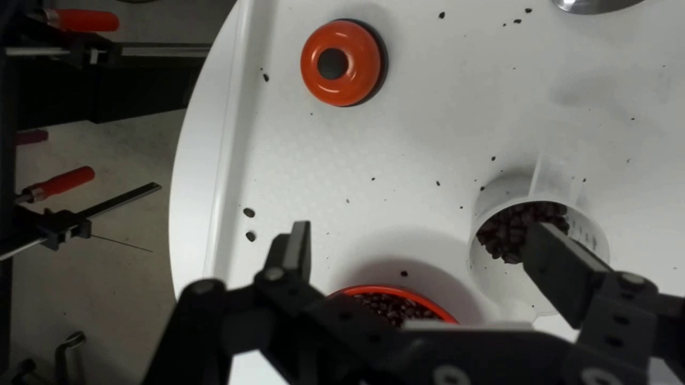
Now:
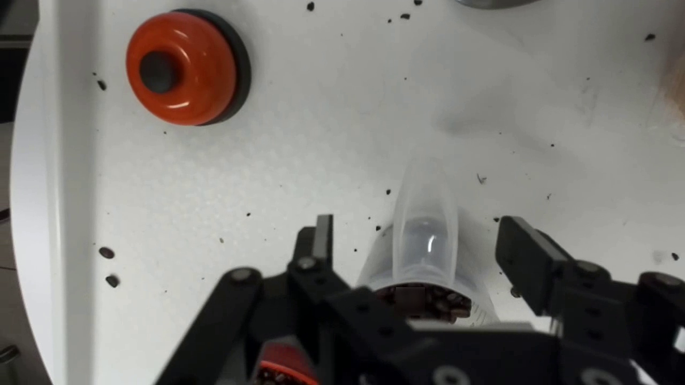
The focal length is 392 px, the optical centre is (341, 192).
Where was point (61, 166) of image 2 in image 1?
[230, 139]
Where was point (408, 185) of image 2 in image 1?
[510, 153]
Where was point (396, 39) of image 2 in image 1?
[508, 37]
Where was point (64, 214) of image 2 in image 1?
[226, 178]
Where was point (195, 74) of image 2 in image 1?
[353, 66]
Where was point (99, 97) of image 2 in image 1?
[262, 87]
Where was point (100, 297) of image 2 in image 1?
[238, 250]
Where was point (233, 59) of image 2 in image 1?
[379, 54]
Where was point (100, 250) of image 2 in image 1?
[244, 210]
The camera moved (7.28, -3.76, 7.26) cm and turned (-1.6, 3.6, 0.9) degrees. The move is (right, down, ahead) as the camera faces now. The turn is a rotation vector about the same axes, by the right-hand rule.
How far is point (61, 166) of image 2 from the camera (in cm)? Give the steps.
Same point in image 1: (230, 139)
Lens distortion: small
With the camera's turn undone = (230, 139) rotated by (1.6, -3.6, -0.9) degrees = (201, 129)
Disparity in x = 201 - 61 = 140 px
Pixels from centre = 201 - 341 = -140 px
Depth = (focal length * move right - pixels from centre * move ahead) / disparity = (392 * 7.28 - (-140) * 7.26) / 140 = (2853.76 - (-1016.4)) / 140 = 3870.16 / 140 = 27.6 cm
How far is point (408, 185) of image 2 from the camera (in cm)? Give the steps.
Same point in image 1: (510, 153)
Lens distortion: small
With the camera's turn undone = (510, 153) rotated by (1.6, -3.6, -0.9) degrees = (481, 141)
Disparity in x = 481 - 408 = 73 px
Pixels from centre = 481 - 341 = 140 px
Depth = (focal length * move right - pixels from centre * move ahead) / disparity = (392 * 7.28 - 140 * 7.26) / 73 = (2853.76 - 1016.4) / 73 = 1837.36 / 73 = 25.2 cm
